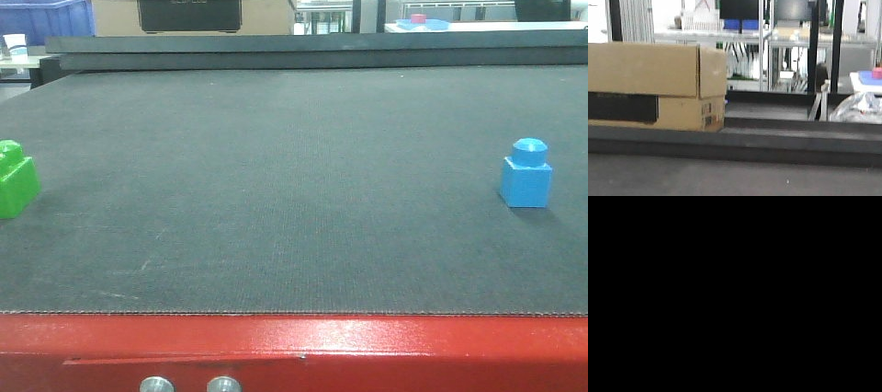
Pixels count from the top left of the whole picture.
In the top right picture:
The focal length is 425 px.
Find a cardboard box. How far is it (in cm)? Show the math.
Pixel: (624, 86)
Edge pixels: (623, 125), (626, 42)
Span in pixels = sqrt((626 - 623)**2 + (125 - 42)**2) = 83 px
Physical span ~ 22.0 cm
Depth = focal length * physical span / span in pixels = 425 * 22.0 / 83 = 112.7 cm
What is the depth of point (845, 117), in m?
1.78
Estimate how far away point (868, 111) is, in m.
1.76
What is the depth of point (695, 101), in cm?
109.0
